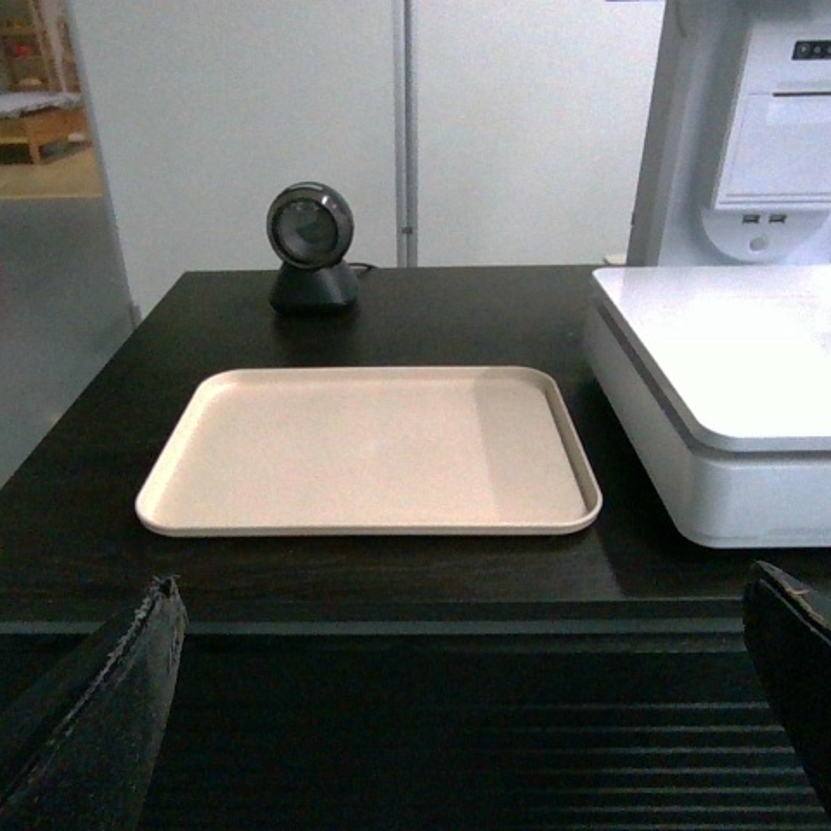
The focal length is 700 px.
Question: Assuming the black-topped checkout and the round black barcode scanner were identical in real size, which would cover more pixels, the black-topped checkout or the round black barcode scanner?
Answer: the black-topped checkout

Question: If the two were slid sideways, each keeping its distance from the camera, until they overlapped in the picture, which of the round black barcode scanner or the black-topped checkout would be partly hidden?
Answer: the round black barcode scanner

